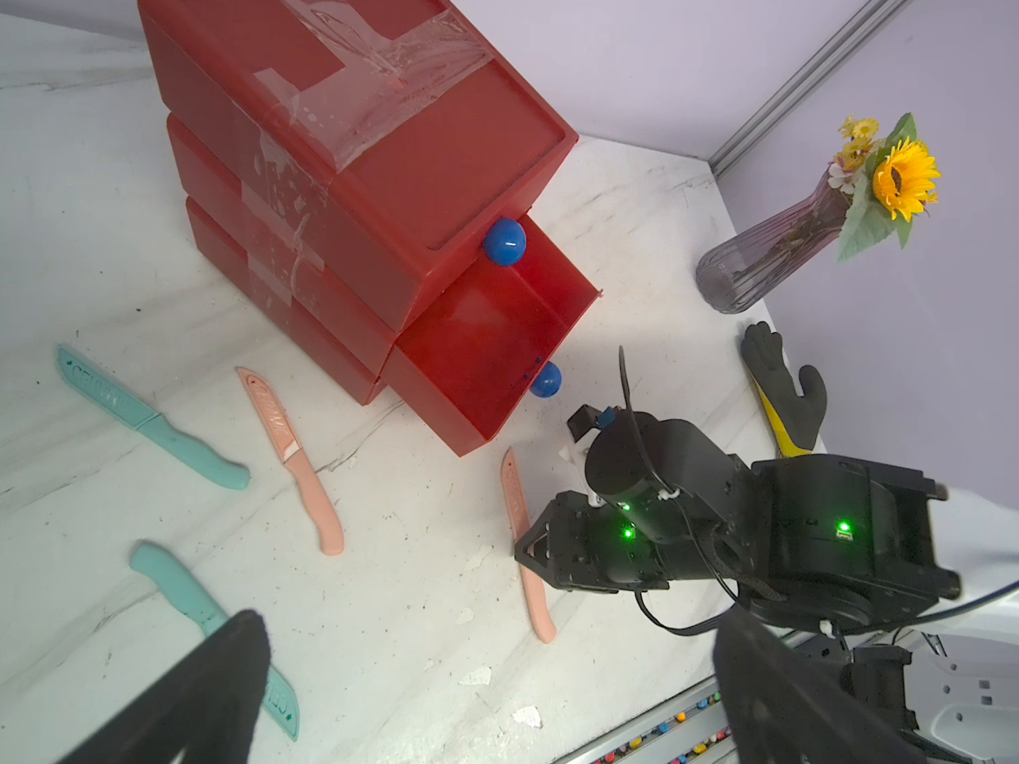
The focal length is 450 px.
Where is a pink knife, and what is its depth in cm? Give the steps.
Position in the image: (267, 403)
Endpoints: (254, 373), (339, 553)
Apparent span = √((339 - 254)² + (553 - 373)²) = 199 px
True span ≈ 16.3 cm
Distance = focal length · true span / apparent span = 450 · 16.3 / 199 = 36.9 cm
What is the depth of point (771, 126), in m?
0.80
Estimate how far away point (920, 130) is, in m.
0.63
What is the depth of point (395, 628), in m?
0.38
